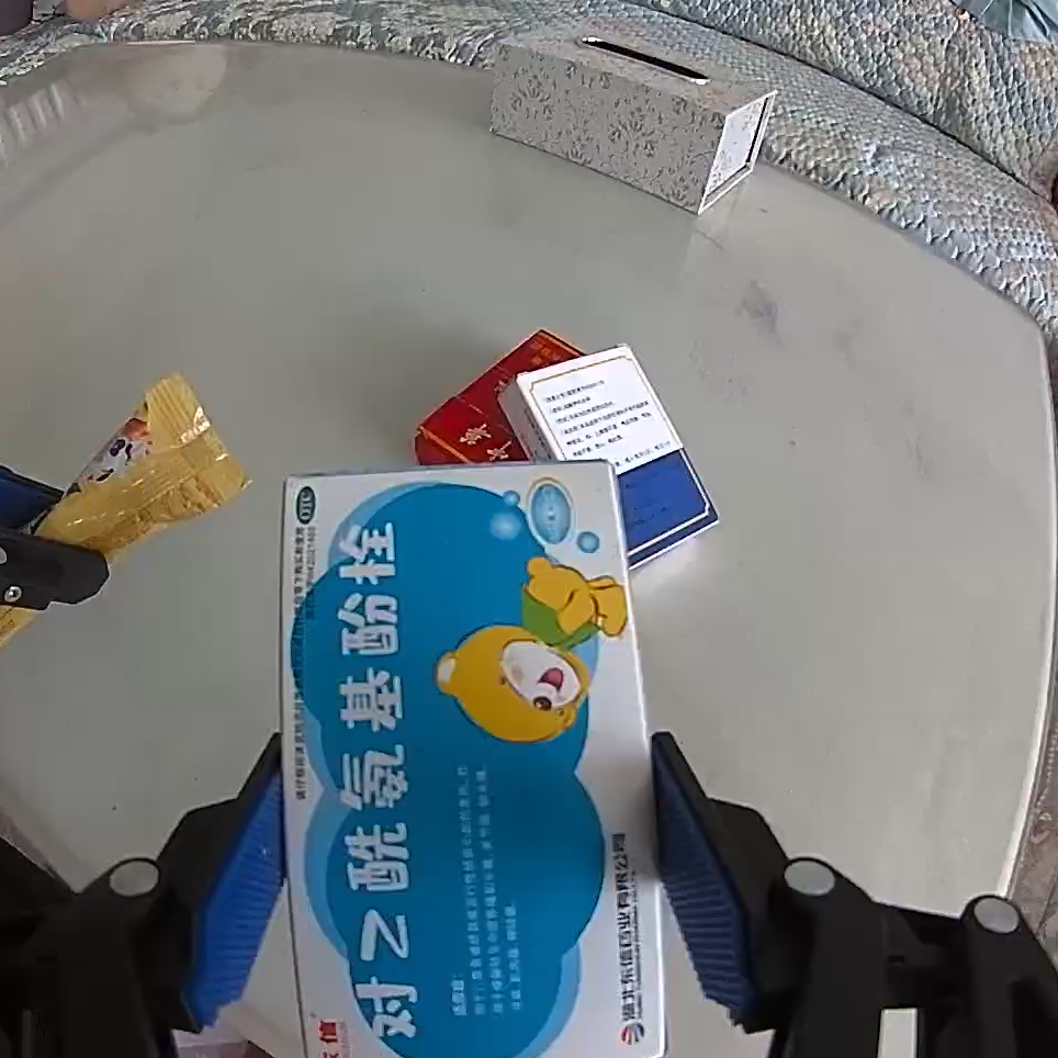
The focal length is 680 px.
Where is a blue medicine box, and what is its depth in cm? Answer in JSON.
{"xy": [464, 767], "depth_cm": 10.3}
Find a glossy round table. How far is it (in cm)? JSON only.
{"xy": [859, 559], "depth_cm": 28.6}
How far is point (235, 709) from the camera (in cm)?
24.3
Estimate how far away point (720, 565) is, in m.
0.280
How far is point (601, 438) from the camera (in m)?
0.256
